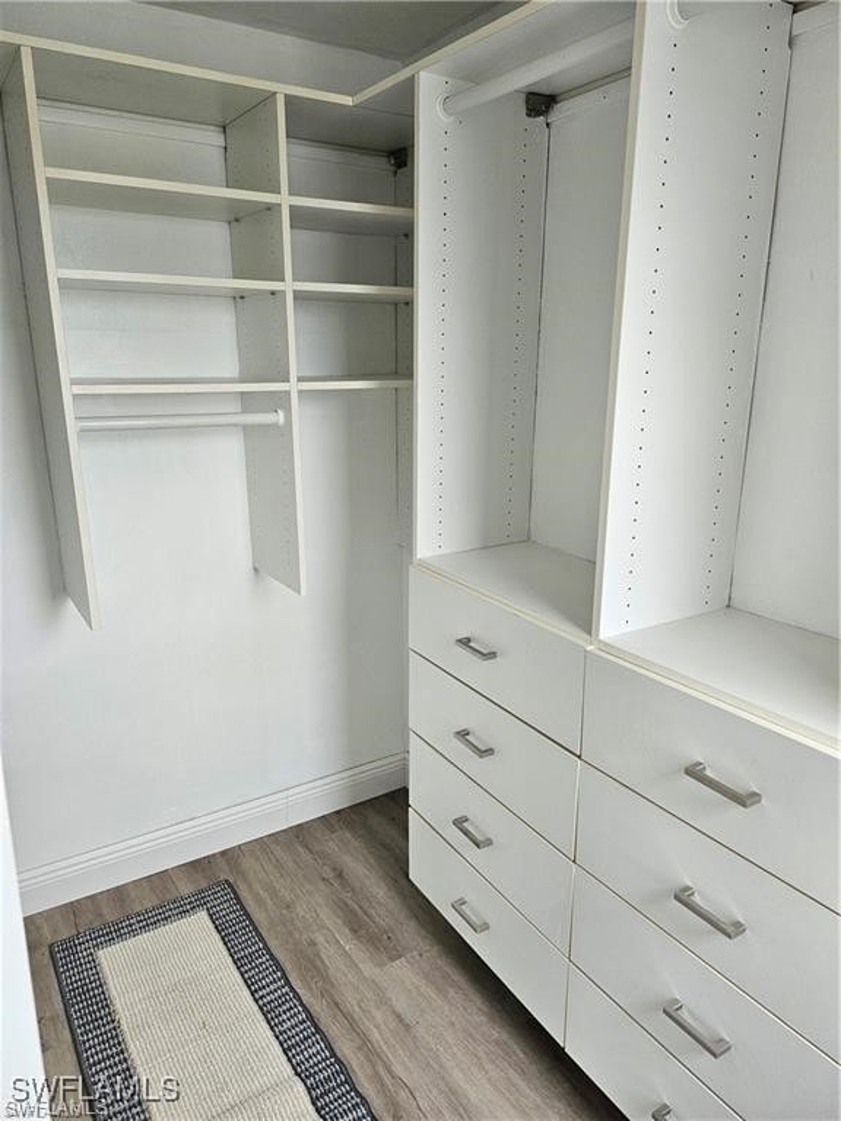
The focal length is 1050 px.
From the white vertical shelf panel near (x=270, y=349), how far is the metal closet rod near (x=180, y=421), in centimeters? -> 31.4 cm.
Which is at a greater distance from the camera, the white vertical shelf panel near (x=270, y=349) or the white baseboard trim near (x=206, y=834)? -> The white baseboard trim.
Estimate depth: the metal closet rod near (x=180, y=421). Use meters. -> 2.594 m.
